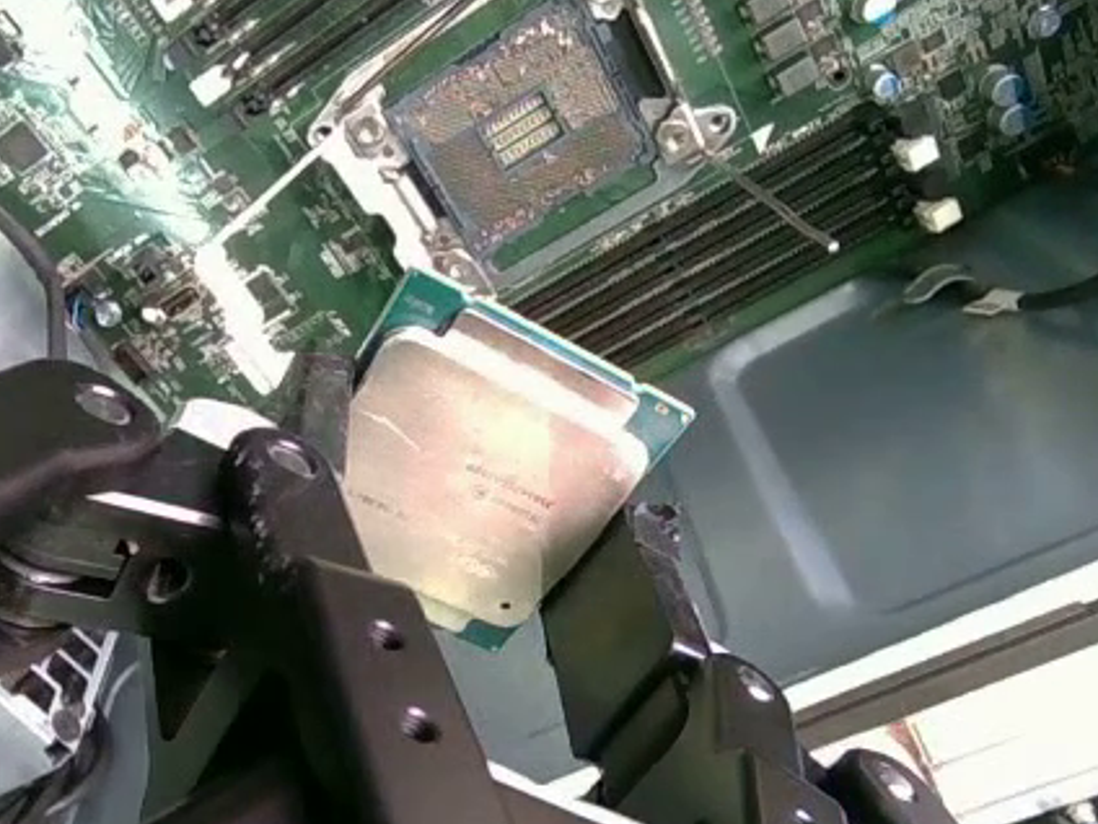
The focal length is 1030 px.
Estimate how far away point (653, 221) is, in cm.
29.7
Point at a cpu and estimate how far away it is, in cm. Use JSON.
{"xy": [488, 493], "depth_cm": 14.7}
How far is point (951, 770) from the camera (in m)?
0.471
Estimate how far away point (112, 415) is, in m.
0.104
